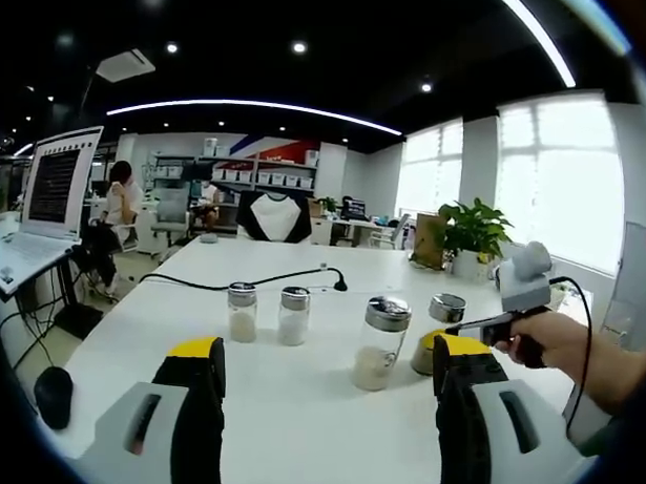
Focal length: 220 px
Looking at the spot at [146, 203] and the spot at [321, 325], the camera sits closer to the spot at [321, 325].
The spot at [409, 283] sits 28 inches from the camera.
The estimated depth of the spot at [380, 337] from the camera is 9 inches.
